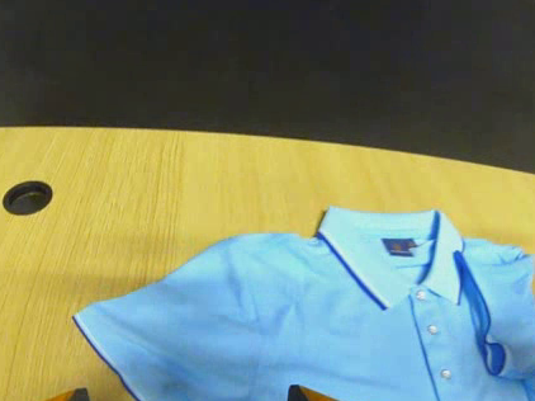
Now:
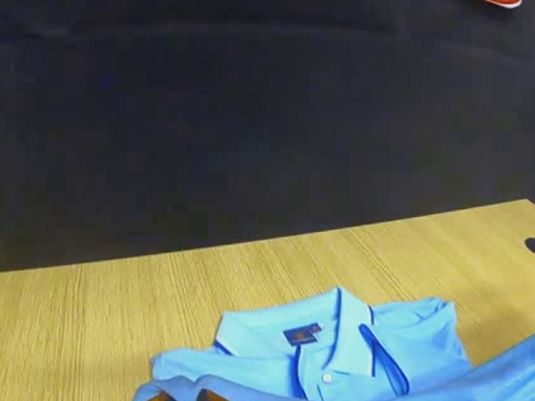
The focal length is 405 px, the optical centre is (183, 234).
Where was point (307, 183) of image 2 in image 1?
[427, 104]
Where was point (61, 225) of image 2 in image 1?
[178, 89]
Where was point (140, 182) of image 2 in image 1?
[275, 60]
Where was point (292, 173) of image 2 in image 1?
[418, 90]
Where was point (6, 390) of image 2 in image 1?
[88, 251]
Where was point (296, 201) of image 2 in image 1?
[411, 118]
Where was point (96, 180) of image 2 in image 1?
[232, 49]
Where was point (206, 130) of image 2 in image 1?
[356, 25]
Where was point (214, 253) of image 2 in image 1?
[318, 150]
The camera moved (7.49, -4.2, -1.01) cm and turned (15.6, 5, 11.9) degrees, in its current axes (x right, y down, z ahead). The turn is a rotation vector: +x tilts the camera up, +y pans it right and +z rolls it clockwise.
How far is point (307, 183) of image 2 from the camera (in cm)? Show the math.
In image 1: (427, 104)
Lens distortion: too large to triangulate
Depth ≈ 47.6 cm
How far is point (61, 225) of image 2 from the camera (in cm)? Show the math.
In image 1: (178, 89)
Lens distortion: too large to triangulate
Depth ≈ 46.4 cm
